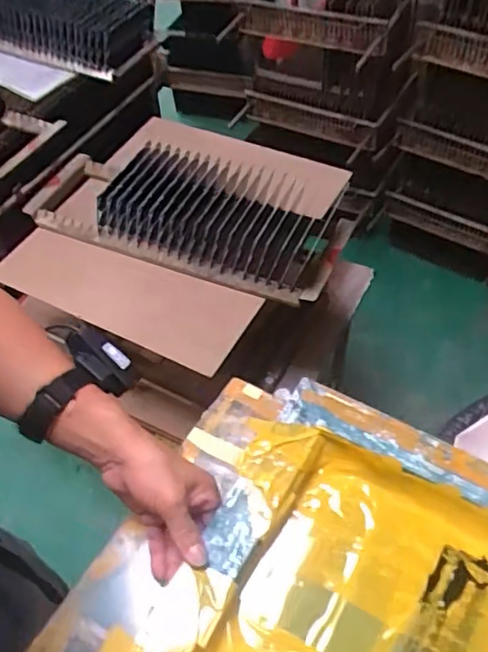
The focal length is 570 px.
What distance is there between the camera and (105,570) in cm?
52.0

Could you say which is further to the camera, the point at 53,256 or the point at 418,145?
the point at 418,145

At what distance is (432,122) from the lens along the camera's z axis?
156.7cm

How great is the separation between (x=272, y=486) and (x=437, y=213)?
144.5 centimetres

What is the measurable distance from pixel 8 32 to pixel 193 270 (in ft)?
2.417

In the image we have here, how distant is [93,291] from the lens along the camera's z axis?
0.986 m

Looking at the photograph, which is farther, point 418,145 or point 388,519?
point 418,145

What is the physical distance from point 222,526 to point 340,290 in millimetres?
743

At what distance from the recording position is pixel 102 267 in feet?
3.153

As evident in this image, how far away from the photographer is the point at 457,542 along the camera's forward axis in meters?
0.504

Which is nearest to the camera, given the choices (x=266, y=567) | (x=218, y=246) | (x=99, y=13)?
(x=266, y=567)

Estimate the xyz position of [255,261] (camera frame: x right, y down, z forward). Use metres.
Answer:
(0.017, -0.094, 0.852)

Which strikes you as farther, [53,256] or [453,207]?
[453,207]

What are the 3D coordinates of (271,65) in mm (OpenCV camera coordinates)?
(87, -838, 1885)

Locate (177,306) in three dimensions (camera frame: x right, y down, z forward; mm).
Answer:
(-110, -31, 937)

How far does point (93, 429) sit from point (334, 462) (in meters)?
0.231

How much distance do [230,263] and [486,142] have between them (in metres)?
1.016

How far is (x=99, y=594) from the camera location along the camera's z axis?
20.06 inches

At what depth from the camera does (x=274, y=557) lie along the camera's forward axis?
0.500 metres

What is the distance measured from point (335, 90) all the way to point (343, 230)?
853 millimetres

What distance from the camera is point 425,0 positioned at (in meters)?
1.691

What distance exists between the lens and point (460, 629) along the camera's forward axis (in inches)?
18.24

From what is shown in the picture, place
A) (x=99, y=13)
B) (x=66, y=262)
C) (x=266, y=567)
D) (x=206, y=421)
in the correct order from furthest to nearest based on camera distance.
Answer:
1. (x=99, y=13)
2. (x=66, y=262)
3. (x=206, y=421)
4. (x=266, y=567)
